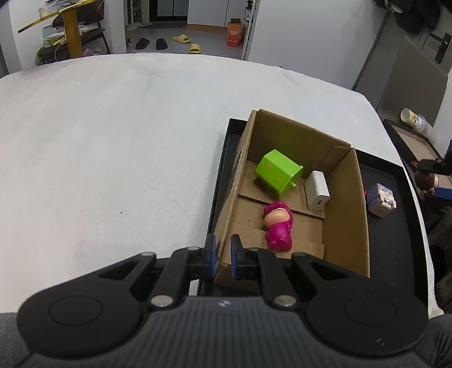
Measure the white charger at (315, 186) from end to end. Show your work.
Physical size ~ 5.7 cm
Opposite edges: (313, 170), (320, 210)
Apparent size = sqrt((320 - 313)**2 + (210 - 170)**2) = 41 px
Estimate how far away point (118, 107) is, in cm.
38.4
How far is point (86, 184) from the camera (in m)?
0.27
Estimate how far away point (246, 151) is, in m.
0.22
